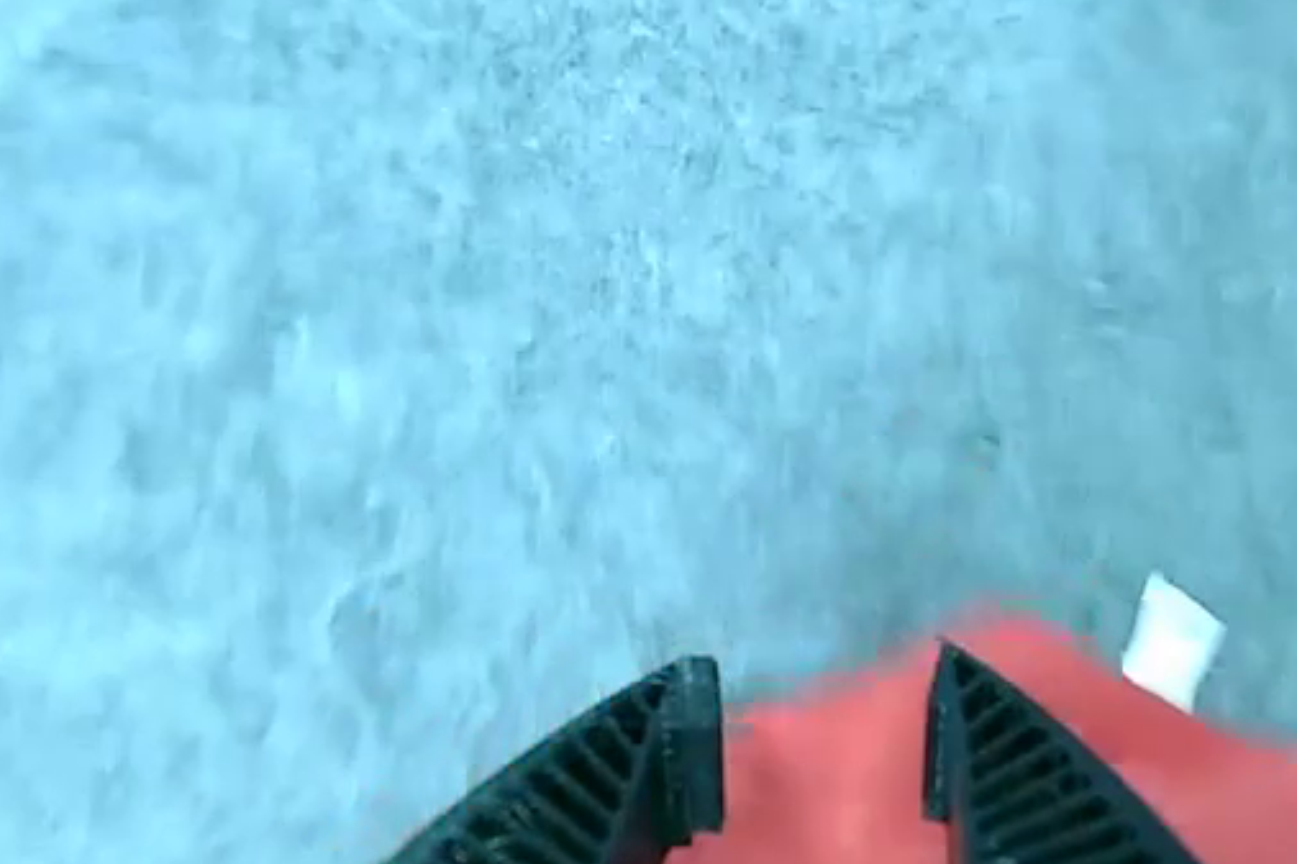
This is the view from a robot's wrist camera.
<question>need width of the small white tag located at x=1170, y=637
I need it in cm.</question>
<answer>1.3</answer>
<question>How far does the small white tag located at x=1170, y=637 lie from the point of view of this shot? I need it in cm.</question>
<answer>17.3</answer>
